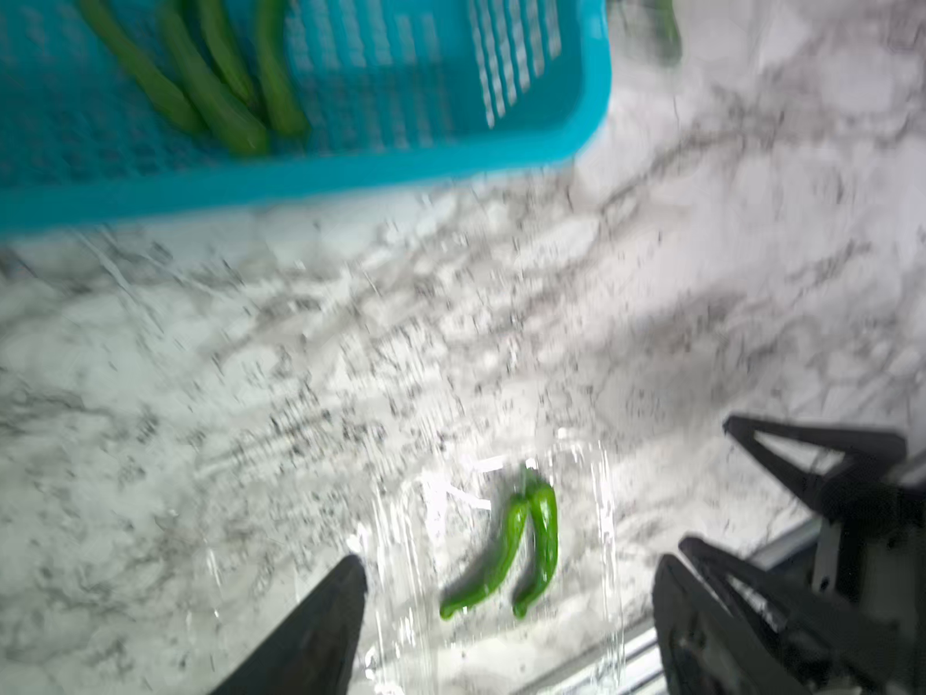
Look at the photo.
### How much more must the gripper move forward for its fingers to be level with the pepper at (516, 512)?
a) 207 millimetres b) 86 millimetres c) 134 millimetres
c) 134 millimetres

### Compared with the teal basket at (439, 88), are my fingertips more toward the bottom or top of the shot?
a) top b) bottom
b) bottom

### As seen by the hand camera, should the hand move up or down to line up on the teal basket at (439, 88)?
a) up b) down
a) up

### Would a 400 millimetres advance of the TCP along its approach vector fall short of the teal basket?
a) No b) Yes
a) No

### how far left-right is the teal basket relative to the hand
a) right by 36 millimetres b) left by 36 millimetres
b) left by 36 millimetres

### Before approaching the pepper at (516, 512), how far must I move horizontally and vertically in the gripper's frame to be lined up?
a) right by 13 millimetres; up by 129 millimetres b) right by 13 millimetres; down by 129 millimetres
b) right by 13 millimetres; down by 129 millimetres

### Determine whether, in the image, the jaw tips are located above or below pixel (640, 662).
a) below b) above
b) above

